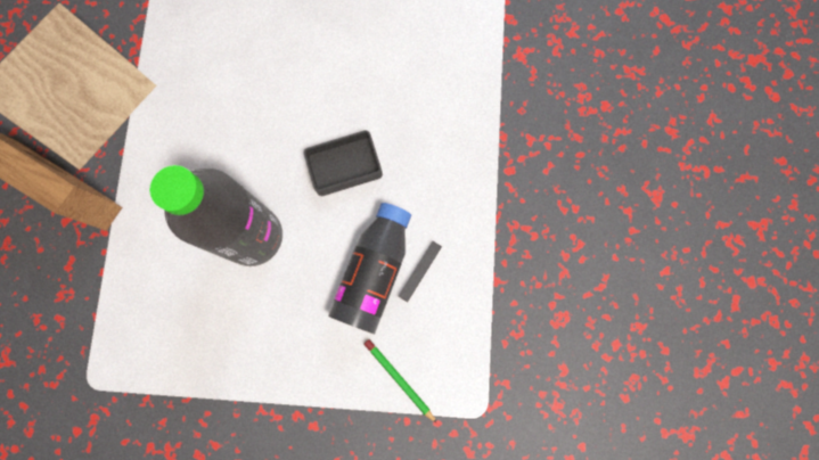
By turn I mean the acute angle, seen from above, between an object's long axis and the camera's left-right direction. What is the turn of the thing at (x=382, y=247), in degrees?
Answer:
69
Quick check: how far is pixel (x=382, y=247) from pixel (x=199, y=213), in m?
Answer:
0.159
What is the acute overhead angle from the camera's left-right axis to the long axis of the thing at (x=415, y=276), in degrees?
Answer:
58
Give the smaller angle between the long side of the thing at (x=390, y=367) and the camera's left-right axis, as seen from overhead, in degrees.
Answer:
48
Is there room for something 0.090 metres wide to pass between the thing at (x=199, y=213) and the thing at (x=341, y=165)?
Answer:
No
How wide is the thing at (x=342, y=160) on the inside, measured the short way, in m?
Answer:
0.040
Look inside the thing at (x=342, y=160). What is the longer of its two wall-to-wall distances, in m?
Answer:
0.061
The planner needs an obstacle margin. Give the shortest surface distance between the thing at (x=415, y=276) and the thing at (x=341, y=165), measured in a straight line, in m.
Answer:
0.077
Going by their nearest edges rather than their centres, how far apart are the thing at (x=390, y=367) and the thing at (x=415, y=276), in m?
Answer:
0.045
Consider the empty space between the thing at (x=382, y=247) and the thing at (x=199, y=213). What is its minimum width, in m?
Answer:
0.069
